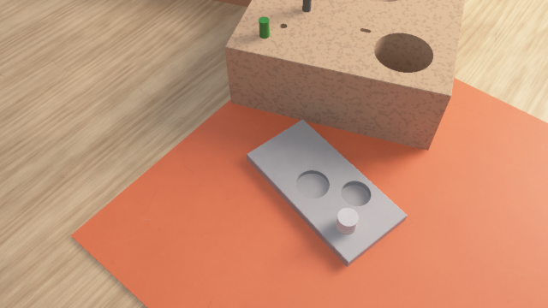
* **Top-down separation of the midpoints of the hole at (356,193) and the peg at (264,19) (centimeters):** 14 cm
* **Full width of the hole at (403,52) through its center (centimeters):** 5 cm
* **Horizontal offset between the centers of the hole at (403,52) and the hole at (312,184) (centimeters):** 11 cm
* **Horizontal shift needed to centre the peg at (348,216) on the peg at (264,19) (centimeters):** 16 cm
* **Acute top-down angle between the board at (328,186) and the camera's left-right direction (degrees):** 52 degrees
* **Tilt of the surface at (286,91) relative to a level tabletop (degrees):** 90 degrees
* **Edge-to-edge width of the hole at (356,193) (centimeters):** 2 cm
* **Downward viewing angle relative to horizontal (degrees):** 54 degrees
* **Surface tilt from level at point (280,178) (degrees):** 0 degrees
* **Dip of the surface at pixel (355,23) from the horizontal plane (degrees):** 0 degrees
